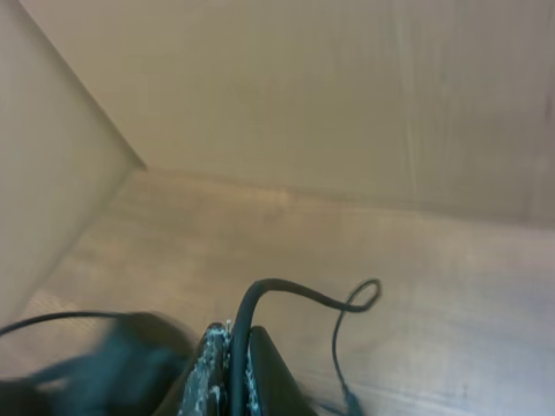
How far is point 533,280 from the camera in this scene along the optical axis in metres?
0.491

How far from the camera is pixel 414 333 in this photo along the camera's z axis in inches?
19.63

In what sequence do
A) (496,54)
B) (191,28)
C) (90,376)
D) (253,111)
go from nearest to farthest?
1. (90,376)
2. (496,54)
3. (191,28)
4. (253,111)

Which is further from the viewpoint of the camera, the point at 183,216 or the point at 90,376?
the point at 183,216

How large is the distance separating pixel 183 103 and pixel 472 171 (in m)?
0.473

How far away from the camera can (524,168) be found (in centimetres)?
46.9

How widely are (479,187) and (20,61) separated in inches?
33.73

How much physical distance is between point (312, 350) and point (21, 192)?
2.278 ft

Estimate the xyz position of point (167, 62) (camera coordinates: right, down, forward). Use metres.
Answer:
(-0.181, -0.237, 0.596)

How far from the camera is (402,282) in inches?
21.51

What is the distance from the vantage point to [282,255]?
64.9 centimetres

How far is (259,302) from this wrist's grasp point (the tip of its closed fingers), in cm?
52.8

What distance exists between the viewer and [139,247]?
0.798 meters

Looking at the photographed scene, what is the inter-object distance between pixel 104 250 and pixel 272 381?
2.873 feet

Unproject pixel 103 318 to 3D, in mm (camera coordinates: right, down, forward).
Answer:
(-343, 217, 710)

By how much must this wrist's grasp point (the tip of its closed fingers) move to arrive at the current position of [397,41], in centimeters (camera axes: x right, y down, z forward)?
(13.4, -21.1, 31.1)

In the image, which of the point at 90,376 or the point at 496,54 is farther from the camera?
the point at 496,54

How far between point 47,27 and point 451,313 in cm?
82.5

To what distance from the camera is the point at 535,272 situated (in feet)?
1.626

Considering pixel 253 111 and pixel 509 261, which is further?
pixel 253 111

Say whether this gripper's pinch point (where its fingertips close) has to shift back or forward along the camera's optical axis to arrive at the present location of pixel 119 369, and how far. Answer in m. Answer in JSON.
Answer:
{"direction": "forward", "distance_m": 0.135}

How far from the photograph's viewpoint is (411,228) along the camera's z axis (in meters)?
0.597

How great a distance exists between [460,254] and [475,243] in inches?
1.08

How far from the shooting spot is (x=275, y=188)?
75.6cm

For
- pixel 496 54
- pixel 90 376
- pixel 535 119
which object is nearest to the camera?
pixel 90 376

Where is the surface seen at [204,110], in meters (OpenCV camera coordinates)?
(-0.130, -0.172, 0.652)

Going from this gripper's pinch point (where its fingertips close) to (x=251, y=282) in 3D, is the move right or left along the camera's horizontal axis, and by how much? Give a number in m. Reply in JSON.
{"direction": "left", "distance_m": 0.037}
